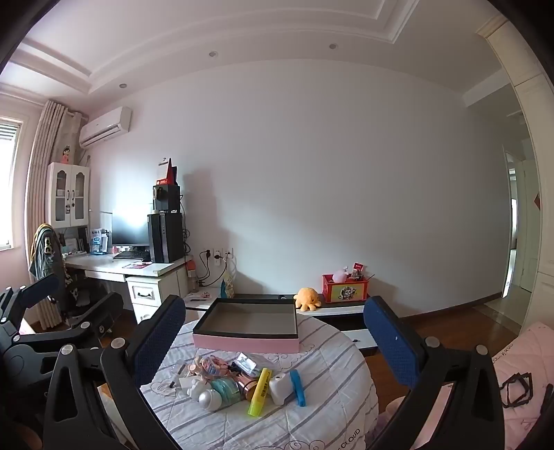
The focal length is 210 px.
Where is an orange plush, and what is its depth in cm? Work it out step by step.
Location: (306, 299)
Endpoints: (304, 287), (309, 308)
Size in the image = √((309 − 304)² + (308 − 287)²) = 22 px
Actual size ≈ 14.9 cm
Depth = focal length × actual size / size in the image = 210 × 14.9 / 22 = 142.2 cm
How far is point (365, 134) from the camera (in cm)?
159.7
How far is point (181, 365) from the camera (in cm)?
42.1
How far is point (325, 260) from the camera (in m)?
1.70
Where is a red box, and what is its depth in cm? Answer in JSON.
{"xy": [349, 291], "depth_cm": 149.5}
